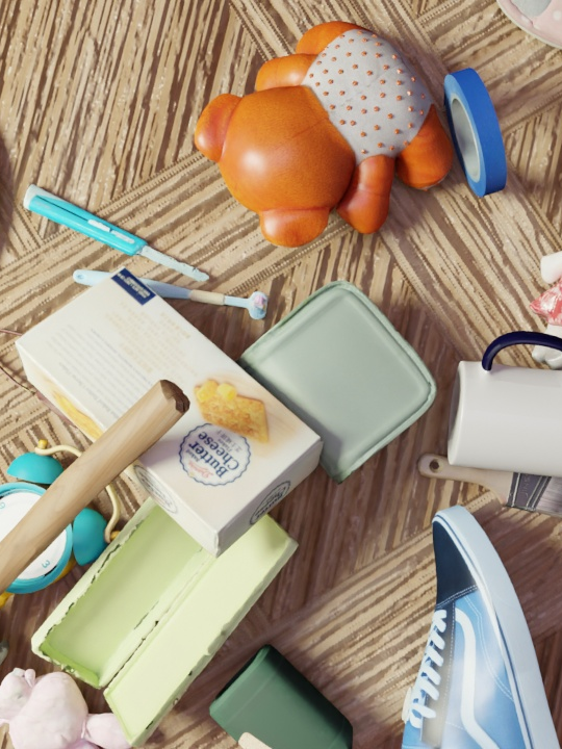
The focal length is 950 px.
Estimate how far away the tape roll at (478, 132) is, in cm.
72.3
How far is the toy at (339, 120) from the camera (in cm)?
73.1
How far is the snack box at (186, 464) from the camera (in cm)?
68.9
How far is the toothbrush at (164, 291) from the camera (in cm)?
75.4
